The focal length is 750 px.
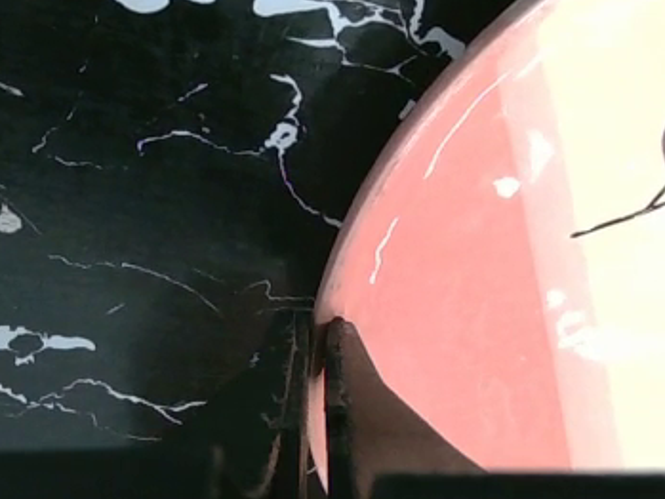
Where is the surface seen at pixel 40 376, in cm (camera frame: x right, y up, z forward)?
(-6.7, -2.9, 17.1)

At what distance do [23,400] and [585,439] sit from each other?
5.34 inches

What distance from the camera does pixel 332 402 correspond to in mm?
111

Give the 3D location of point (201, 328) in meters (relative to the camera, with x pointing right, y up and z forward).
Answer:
(-0.030, -0.018, 0.169)

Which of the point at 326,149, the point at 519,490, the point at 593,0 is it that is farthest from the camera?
the point at 326,149

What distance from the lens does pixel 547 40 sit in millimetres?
125

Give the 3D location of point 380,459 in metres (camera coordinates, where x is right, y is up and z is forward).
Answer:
(0.005, -0.024, 0.085)

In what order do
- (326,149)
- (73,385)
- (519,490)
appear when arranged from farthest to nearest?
(73,385) > (326,149) > (519,490)

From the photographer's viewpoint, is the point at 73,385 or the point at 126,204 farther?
the point at 73,385

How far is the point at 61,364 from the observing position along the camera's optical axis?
17.0cm

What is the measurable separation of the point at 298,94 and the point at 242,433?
0.073 m

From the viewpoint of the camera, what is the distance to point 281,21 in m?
0.133

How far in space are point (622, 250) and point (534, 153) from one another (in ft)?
0.110

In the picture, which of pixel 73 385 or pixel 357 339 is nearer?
pixel 357 339

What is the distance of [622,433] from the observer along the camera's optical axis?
18.5 cm

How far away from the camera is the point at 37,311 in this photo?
161 millimetres

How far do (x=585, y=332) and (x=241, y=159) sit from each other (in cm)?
8.4

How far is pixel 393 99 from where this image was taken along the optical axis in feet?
0.473

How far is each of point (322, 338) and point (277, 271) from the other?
0.080 ft

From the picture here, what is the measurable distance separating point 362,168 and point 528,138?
0.034m

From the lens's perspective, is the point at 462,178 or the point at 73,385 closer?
the point at 462,178

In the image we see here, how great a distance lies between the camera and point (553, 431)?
0.586 feet

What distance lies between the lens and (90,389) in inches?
6.90
